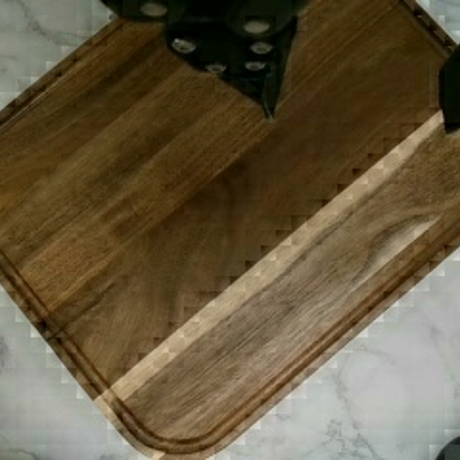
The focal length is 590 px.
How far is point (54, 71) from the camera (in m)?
0.480
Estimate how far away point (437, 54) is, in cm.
47.5
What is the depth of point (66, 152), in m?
0.467
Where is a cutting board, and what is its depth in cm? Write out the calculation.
Position in the image: (200, 236)
Endpoints: (108, 28), (363, 324)
Size in the image = √((363 − 108)² + (324 − 28)²) = 391 px
Actual size ≈ 31.1 cm
Depth = focal length × actual size / size in the image = 590 × 31.1 / 391 = 46.9 cm
